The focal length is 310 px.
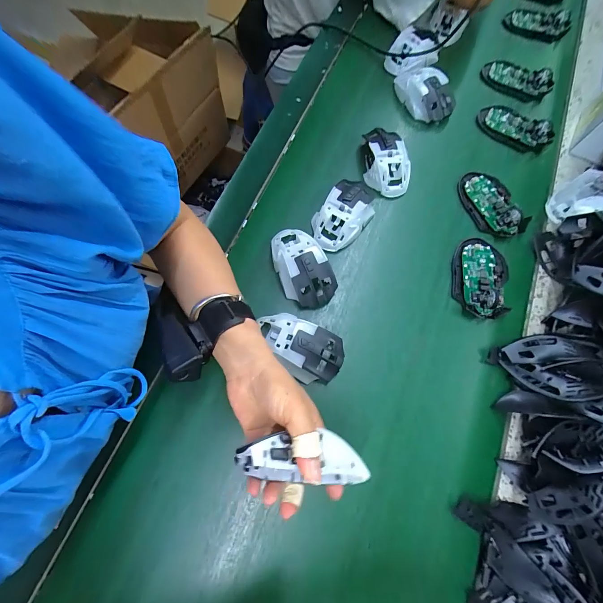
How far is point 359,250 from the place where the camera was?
42.8 cm

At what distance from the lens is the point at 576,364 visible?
348 mm

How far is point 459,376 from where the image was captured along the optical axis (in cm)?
37.7

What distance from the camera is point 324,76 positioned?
1.835ft

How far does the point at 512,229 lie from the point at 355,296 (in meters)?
0.249

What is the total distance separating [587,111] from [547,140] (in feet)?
0.344

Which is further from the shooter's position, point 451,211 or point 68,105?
point 451,211

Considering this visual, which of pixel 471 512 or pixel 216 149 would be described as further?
pixel 216 149

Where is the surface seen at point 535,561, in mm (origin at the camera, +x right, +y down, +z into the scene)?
(234, 260, 307)

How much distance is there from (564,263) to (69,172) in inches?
21.18

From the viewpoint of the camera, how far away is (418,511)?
0.325 metres

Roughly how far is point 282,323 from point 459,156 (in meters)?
0.390

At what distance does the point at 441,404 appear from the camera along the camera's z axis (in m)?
0.365

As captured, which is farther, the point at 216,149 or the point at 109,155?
the point at 216,149

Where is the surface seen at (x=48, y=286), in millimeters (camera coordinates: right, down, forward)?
(-154, -9, 186)

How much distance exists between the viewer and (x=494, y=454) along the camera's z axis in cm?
34.8

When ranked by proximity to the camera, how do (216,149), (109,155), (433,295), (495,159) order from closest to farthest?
(109,155), (433,295), (495,159), (216,149)

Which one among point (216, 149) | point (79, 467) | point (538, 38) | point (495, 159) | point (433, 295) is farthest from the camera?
point (216, 149)

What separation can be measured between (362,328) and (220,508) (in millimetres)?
256

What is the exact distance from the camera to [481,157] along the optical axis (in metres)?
0.485

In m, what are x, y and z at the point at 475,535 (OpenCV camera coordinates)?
(0.185, 0.248, 0.324)

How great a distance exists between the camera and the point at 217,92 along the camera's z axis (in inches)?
38.07

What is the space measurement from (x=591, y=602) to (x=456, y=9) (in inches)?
32.97
